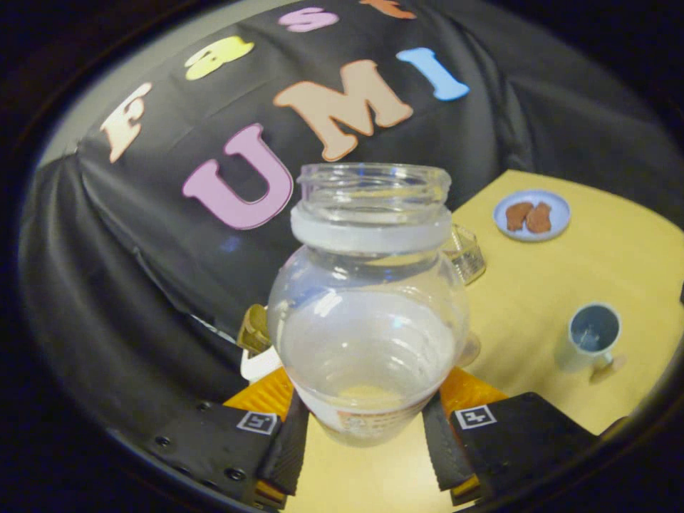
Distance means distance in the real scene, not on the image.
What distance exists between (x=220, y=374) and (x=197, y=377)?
0.101 m

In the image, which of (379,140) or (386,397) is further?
(379,140)

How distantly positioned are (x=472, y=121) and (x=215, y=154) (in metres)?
0.847

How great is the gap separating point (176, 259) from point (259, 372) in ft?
1.894

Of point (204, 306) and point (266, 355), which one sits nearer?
point (266, 355)

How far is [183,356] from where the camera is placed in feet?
1.955

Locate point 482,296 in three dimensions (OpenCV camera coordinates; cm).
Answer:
(27.2, 8.7, 38.9)

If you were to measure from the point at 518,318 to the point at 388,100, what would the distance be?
73.2cm

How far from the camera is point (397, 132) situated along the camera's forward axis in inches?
23.72

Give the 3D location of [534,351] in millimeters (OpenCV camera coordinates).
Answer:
(295, 169, 241)

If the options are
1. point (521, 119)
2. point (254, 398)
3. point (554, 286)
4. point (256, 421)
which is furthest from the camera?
point (521, 119)

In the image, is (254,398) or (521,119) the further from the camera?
(521,119)

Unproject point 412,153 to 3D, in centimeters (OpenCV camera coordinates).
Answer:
(20.8, -37.0, 63.6)

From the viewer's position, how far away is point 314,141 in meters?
0.581

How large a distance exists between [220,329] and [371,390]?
3.016 ft

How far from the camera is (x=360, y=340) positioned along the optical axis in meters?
0.065

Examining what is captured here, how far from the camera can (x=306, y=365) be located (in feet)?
0.229

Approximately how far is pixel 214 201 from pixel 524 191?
2.971ft

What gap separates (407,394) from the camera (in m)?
0.064

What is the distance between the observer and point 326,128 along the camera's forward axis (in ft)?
1.860

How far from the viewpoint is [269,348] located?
38.5 centimetres

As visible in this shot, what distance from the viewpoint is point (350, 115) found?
0.556 metres

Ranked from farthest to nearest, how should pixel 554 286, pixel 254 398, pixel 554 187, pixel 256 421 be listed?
pixel 554 187 → pixel 554 286 → pixel 254 398 → pixel 256 421
